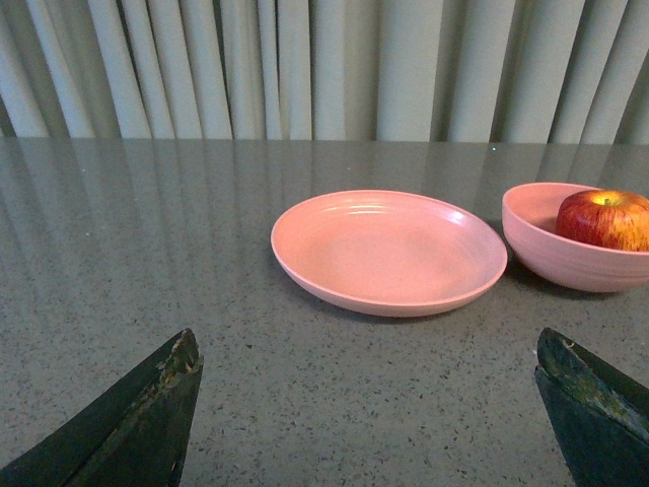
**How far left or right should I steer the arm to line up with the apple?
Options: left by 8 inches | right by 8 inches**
right by 8 inches

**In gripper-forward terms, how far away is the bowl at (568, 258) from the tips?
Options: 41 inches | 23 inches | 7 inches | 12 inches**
7 inches

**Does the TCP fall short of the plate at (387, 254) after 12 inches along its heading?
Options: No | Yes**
No

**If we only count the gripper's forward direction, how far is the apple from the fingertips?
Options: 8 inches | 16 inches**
8 inches

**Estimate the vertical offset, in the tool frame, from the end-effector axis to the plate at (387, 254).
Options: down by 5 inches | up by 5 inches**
down by 5 inches

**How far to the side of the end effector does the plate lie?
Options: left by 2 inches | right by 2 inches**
right by 2 inches

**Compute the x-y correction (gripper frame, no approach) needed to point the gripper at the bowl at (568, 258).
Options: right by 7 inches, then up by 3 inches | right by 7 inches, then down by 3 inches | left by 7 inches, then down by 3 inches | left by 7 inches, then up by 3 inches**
right by 7 inches, then down by 3 inches

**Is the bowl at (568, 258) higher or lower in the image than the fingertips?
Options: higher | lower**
higher

